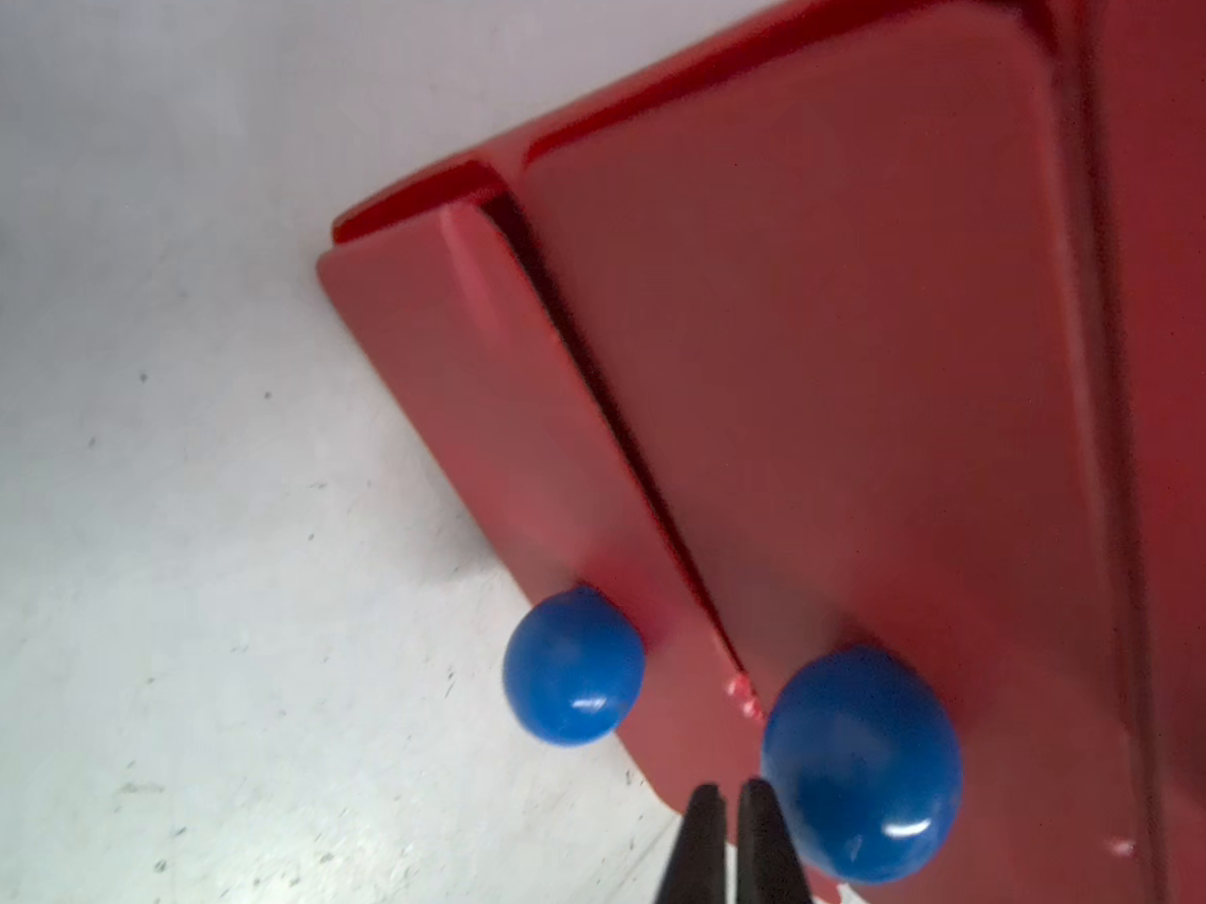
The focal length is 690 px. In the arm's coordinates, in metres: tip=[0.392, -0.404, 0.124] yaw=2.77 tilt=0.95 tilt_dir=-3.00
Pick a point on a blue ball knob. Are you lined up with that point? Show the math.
Blue ball knob: pixel (858, 746)
Spot straight below the gripper: (365, 636)
Gap right in the picture ≈ 0.018 m
Gap up in the picture ≈ 0.006 m (as if seen from straight overhead; perspective puts the point's pixel below the landing spot)
Picture right, in the arm's axes = (cos(yaw), sin(yaw)) = (cos(2.77), sin(2.77)) = (-0.932, 0.363)
Picture up, in the arm's axes = (-sin(yaw), cos(yaw)) = (-0.363, -0.932)
Move = gap right × picture right + gap up × picture up = 0.018 × (-0.932, 0.363) + 0.006 × (-0.363, -0.932) = (-0.019, 0.001) m
New position = tip + move = (0.392, -0.404) + (-0.019, 0.001) = (0.373, -0.403) m
Distance to move = √((-0.019)² + 0.001²) = 0.019 m
Lined up (within 0.02 m)? 0.019 < 0.02, so yes
